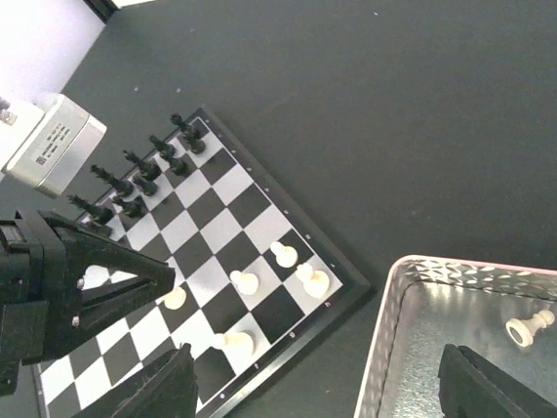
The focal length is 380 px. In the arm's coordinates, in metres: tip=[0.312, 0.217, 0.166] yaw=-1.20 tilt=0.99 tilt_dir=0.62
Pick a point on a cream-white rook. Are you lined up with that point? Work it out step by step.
Cream-white rook: pixel (285, 254)
Going straight down, the gripper lands at: (409, 408)
Error right in the picture ≈ -0.072 m
Error up in the picture ≈ 0.102 m
Picture right, in the arm's axes = (cos(yaw), sin(yaw)) = (cos(-1.20), sin(-1.20)) = (0.362, -0.932)
Picture up, in the arm's axes = (-sin(yaw), cos(yaw)) = (0.932, 0.362)
Move = error right × picture right + error up × picture up = -0.072 × (0.362, -0.932) + 0.102 × (0.932, 0.362) = (0.069, 0.104) m
Goal = tip + move = (0.312, 0.217) + (0.069, 0.104) = (0.381, 0.321) m
Length of the move = √(0.069² + 0.104²) = 0.125 m
Lined up (within 0.02 m)? 0.125 ≥ 0.02, so no
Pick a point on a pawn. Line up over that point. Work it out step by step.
Pawn: pixel (521, 331)
Going straight down, the gripper lands at: (409, 408)
Error right in the picture ≈ 0.066 m
Error up in the picture ≈ 0.035 m
Picture right, in the arm's axes = (cos(yaw), sin(yaw)) = (cos(-1.20), sin(-1.20)) = (0.362, -0.932)
Picture up, in the arm's axes = (-sin(yaw), cos(yaw)) = (0.932, 0.362)
Move = error right × picture right + error up × picture up = 0.066 × (0.362, -0.932) + 0.035 × (0.932, 0.362) = (0.057, -0.049) m
Goal = tip + move = (0.312, 0.217) + (0.057, -0.049) = (0.369, 0.168) m
Length of the move = √(0.057² + (-0.049)²) = 0.075 m
Lined up before the move (within 0.02 m)? 0.075 ≥ 0.02, so no
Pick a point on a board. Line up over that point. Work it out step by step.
Board: pixel (211, 222)
Going straight down, the gripper lands at: (409, 408)
Error right in the picture ≈ -0.149 m
Error up in the picture ≈ 0.150 m
Picture right, in the arm's axes = (cos(yaw), sin(yaw)) = (cos(-1.20), sin(-1.20)) = (0.362, -0.932)
Picture up, in the arm's axes = (-sin(yaw), cos(yaw)) = (0.932, 0.362)
Move = error right × picture right + error up × picture up = -0.149 × (0.362, -0.932) + 0.150 × (0.932, 0.362) = (0.086, 0.193) m
Goal = tip + move = (0.312, 0.217) + (0.086, 0.193) = (0.398, 0.410) m
Length of the move = √(0.086² + 0.193²) = 0.211 m
Lined up before the move (within 0.02 m)? 0.211 ≥ 0.02, so no
